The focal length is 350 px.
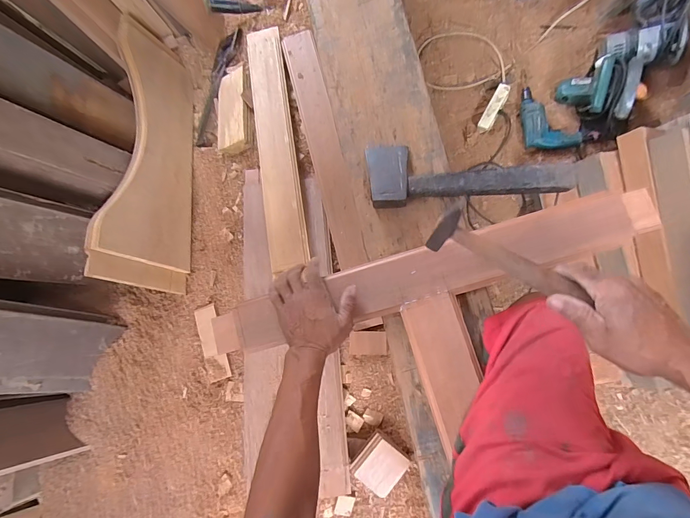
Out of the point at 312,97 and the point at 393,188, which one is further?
the point at 312,97

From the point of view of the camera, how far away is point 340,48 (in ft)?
2.119

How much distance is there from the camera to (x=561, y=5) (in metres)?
1.181

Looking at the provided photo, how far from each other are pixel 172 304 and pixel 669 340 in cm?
79.2

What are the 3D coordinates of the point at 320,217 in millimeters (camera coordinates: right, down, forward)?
(-56, -96, 814)

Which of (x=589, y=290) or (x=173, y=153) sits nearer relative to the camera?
(x=589, y=290)

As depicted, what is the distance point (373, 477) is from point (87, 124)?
95.7 centimetres

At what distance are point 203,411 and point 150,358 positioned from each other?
0.491 ft

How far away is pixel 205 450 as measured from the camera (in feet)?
2.177

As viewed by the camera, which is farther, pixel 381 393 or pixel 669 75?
pixel 669 75

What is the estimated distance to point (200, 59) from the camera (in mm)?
994

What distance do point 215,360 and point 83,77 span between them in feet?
2.239

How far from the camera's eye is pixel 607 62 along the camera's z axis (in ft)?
3.305

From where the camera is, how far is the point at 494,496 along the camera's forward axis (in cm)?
39.9

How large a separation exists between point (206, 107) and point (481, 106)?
0.902 metres

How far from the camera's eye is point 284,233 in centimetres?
76.4

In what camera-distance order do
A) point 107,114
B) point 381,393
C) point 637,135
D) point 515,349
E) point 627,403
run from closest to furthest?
point 515,349 < point 381,393 < point 107,114 < point 637,135 < point 627,403

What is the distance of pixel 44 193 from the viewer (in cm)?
63.1

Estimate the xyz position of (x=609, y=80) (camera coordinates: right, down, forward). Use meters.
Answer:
(0.748, -0.505, 0.985)

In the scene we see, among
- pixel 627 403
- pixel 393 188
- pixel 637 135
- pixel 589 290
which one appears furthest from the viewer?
pixel 627 403

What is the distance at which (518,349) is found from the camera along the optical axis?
0.503 m

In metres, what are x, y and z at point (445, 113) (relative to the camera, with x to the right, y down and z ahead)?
(0.360, -0.520, 1.242)

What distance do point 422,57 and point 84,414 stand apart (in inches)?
55.54
